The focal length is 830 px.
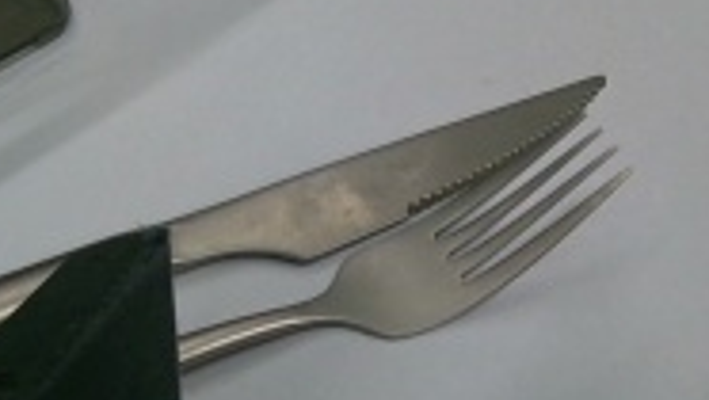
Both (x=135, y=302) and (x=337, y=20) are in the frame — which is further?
(x=337, y=20)

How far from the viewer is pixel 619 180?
0.629 ft

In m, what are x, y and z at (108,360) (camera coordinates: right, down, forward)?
(-0.022, 0.014, 0.075)

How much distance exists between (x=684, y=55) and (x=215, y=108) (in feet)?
0.424

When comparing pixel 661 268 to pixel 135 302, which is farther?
pixel 661 268

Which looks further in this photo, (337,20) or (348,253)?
(337,20)

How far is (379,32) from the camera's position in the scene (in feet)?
0.745

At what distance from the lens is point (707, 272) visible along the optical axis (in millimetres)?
181

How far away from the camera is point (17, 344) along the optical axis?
7.0 cm

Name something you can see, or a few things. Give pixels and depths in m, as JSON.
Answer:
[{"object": "fork", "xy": [421, 276], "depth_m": 0.177}]

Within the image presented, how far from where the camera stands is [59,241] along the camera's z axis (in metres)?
0.178

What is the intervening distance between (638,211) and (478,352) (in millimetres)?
56

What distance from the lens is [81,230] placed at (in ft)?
0.591

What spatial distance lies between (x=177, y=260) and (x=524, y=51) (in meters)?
0.111

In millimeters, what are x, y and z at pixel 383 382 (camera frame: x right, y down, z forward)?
(6, 36, 160)

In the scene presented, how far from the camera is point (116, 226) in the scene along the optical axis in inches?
7.13

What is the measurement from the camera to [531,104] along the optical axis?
0.212 m

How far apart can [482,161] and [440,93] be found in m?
0.025
